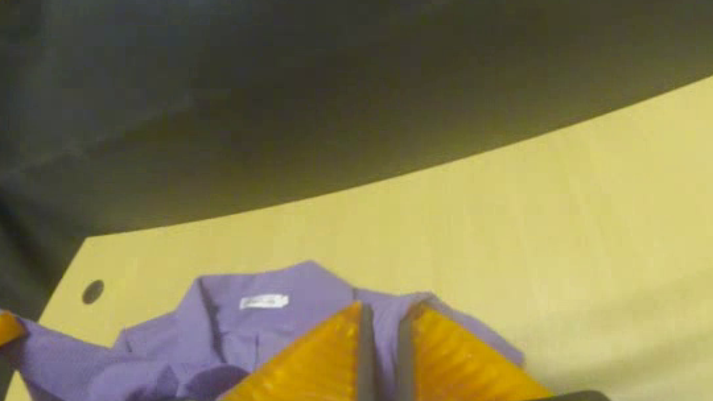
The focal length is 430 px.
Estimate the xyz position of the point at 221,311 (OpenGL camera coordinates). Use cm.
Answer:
(-13.7, -13.5, -41.0)

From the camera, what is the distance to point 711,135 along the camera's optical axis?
279mm

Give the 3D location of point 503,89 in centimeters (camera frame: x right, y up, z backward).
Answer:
(13.1, 10.9, -34.7)

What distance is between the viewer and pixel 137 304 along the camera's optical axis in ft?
1.591

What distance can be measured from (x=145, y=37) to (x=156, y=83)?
5.9 cm

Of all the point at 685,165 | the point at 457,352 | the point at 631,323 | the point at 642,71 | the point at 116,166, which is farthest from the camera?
the point at 116,166

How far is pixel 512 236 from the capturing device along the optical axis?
332 mm

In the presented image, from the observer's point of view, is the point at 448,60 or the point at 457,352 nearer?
the point at 457,352

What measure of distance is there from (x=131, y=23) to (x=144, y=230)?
0.386m

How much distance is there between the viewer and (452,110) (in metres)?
0.372

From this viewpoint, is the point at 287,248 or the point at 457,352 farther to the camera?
the point at 287,248

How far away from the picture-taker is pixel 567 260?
29.2cm

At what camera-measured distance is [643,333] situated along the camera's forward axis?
0.730ft

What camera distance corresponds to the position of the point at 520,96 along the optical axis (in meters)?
0.352

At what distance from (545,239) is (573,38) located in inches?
7.55

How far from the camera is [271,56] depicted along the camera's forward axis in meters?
0.347

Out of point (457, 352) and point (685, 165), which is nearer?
point (457, 352)

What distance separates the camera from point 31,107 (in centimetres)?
46.9

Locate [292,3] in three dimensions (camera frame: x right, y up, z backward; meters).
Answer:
(-0.054, 0.176, -0.303)

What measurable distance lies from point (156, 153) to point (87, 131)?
115 millimetres

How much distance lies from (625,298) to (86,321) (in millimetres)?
627

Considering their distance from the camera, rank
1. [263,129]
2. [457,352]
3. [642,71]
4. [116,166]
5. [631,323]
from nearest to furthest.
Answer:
1. [457,352]
2. [631,323]
3. [642,71]
4. [263,129]
5. [116,166]

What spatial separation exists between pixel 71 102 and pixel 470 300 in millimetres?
515
